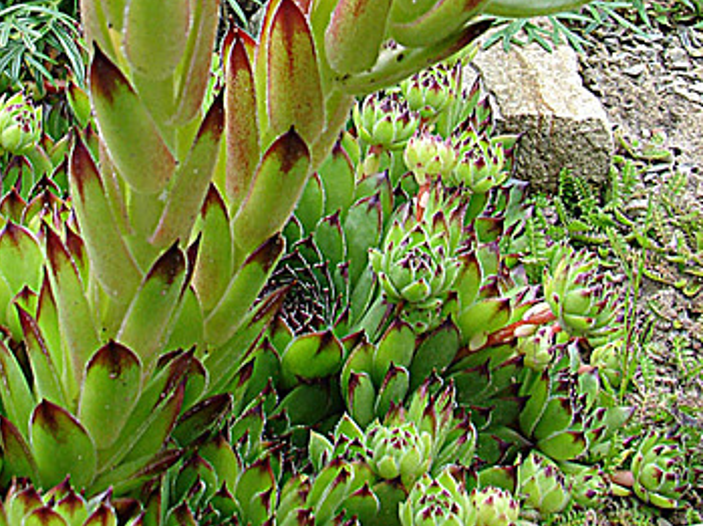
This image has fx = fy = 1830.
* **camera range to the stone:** 57.2 centimetres
